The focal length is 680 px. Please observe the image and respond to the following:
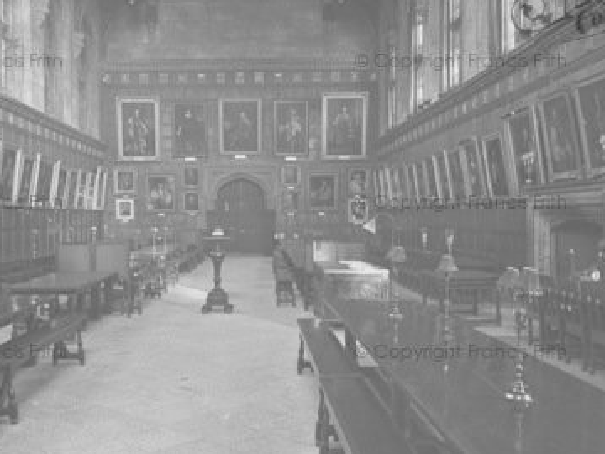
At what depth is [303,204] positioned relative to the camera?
25.0m

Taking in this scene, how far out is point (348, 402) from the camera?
13.3 feet

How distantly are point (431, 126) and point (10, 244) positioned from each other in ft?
34.5

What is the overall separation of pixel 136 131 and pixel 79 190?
4447 millimetres

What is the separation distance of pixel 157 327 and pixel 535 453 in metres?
7.49

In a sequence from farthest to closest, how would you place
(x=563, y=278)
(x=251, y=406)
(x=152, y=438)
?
(x=563, y=278) > (x=251, y=406) > (x=152, y=438)

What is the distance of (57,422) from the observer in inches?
192

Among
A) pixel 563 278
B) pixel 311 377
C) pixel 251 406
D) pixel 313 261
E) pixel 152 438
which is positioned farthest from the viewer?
pixel 313 261

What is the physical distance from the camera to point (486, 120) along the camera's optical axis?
1333 centimetres

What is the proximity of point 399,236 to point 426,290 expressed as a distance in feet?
28.7

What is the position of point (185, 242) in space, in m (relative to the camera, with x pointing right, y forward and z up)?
(-4.21, 24.10, -0.58)

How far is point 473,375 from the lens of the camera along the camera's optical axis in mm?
3446

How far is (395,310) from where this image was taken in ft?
17.3

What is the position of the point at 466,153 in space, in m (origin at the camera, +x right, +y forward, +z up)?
(3.35, 14.28, 1.51)

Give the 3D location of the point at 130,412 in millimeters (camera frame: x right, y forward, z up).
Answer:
(-1322, 5146, -1424)

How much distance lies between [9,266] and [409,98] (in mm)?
13297

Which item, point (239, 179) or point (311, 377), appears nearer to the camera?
point (311, 377)

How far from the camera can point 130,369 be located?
21.8ft

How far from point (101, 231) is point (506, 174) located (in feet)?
50.2

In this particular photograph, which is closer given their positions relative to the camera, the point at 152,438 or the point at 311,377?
the point at 152,438

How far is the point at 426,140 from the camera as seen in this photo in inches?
703

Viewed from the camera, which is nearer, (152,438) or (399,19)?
(152,438)

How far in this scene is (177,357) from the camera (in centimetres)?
724
